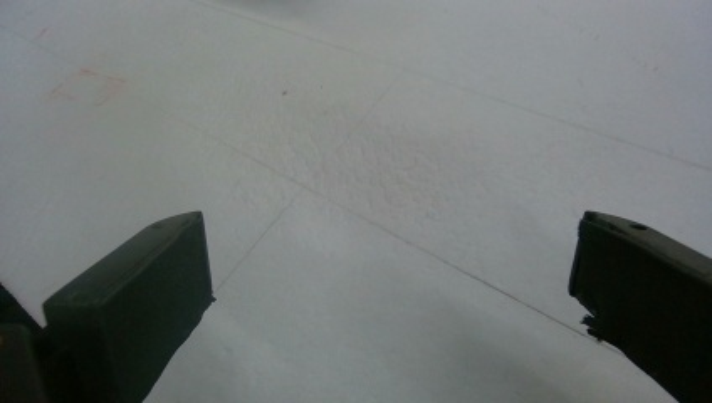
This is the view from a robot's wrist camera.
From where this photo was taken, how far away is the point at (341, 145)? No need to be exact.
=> About 7 inches
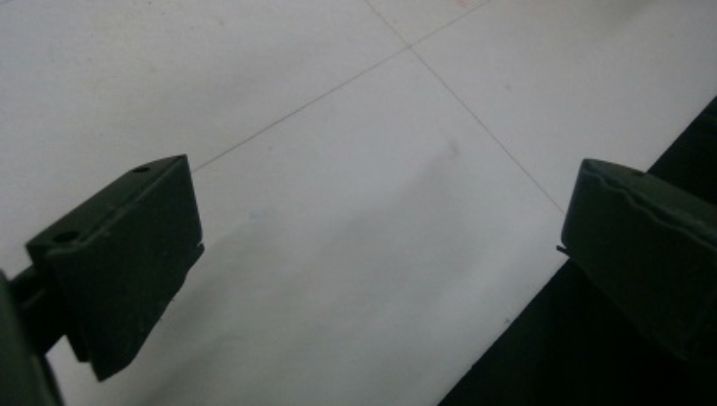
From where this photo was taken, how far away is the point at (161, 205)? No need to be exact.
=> About 3 inches
